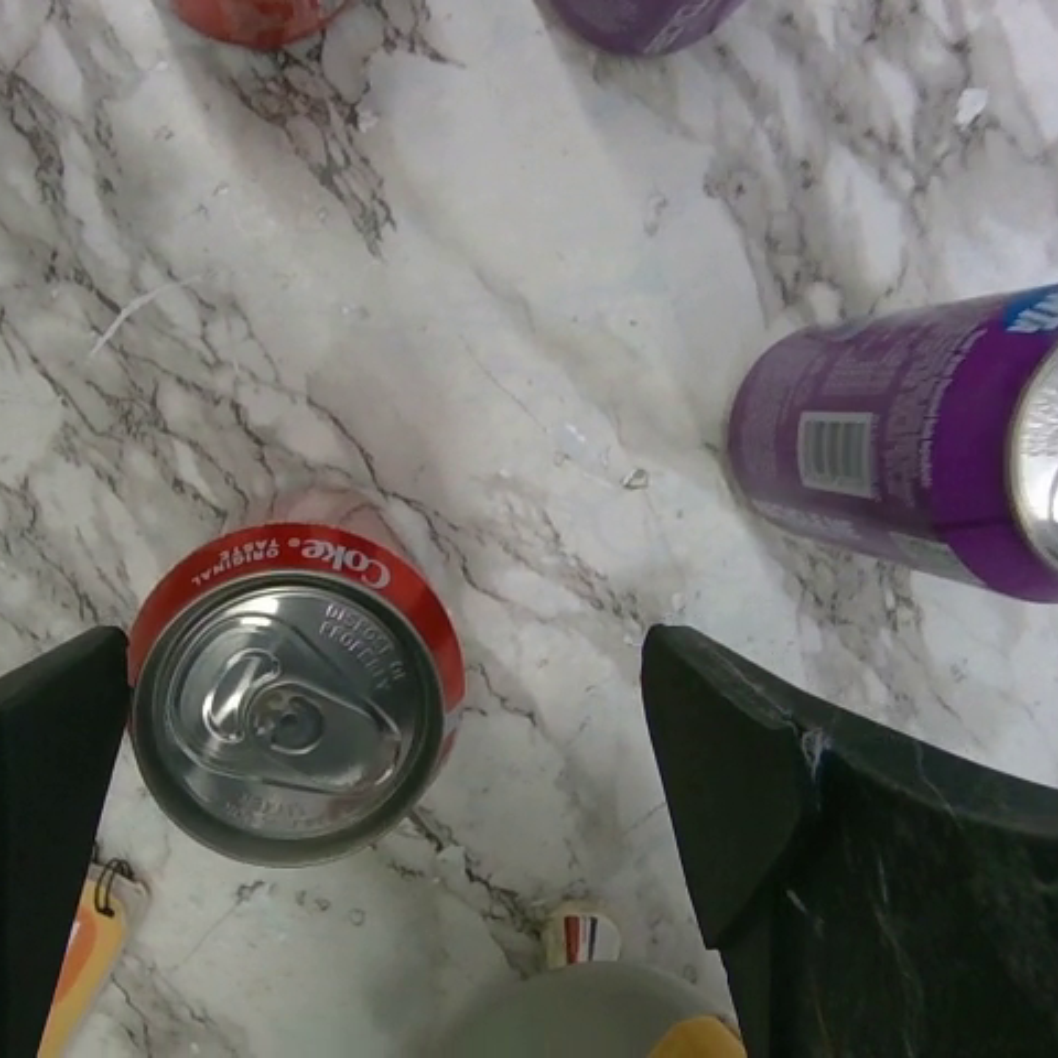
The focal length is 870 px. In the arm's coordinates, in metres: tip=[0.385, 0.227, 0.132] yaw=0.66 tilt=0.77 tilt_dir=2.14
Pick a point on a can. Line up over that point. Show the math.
Can: pixel (946, 439)
Spot straight below the gripper: (385, 637)
Offset right in the picture ≈ 0.110 m
Offset up in the picture ≈ 0.034 m
Picture right, in the arm's axes = (cos(yaw), sin(yaw)) = (cos(0.66), sin(0.66)) = (0.790, 0.613)
Picture up, in the arm's axes = (-sin(yaw), cos(yaw)) = (-0.613, 0.790)
Move = offset right × picture right + offset up × picture up = 0.110 × (0.790, 0.613) + 0.034 × (-0.613, 0.790) = (0.066, 0.094) m
Goal = tip + move = (0.385, 0.227) + (0.066, 0.094) = (0.451, 0.321) m
Distance to move = √(0.066² + 0.094²) = 0.115 m
Lined up before the move (within 0.02 m)? 0.115 ≥ 0.02, so no
